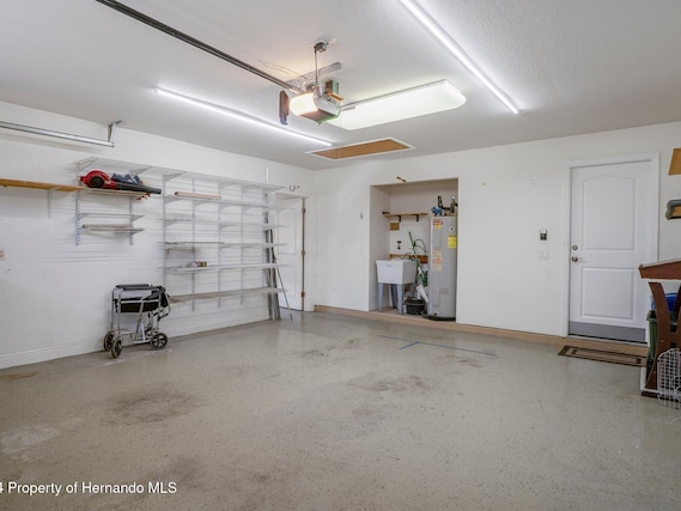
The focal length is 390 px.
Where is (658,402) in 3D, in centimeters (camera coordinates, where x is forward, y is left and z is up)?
(311, -257, -119)

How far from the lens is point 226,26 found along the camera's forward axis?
2.55 m

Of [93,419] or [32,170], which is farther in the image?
[32,170]

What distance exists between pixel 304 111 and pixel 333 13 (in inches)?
33.1

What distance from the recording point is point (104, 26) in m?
2.54

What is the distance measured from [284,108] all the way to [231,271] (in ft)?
11.2

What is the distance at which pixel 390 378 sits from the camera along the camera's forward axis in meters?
3.65

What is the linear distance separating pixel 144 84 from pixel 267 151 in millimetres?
2503

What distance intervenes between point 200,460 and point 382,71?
3.07 meters

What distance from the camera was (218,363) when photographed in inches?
163

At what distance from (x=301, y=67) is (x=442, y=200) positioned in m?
4.26

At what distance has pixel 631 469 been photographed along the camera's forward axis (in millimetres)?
2178

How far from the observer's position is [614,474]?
7.00 feet

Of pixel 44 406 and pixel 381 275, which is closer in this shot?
pixel 44 406

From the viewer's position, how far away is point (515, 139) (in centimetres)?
511

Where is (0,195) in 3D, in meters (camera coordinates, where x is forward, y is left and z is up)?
(3.91, 3.41, 0.60)

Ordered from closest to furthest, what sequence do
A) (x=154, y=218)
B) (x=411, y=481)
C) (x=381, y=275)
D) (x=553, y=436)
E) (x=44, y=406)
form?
(x=411, y=481)
(x=553, y=436)
(x=44, y=406)
(x=154, y=218)
(x=381, y=275)

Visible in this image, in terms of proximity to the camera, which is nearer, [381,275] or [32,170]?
[32,170]

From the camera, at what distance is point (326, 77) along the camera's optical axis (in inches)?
130

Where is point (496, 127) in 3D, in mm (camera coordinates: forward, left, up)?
(4592, -1853, 1521)

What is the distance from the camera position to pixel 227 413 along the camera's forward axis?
2.90 meters

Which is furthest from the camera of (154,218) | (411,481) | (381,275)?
(381,275)

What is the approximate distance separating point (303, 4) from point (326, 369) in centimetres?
311
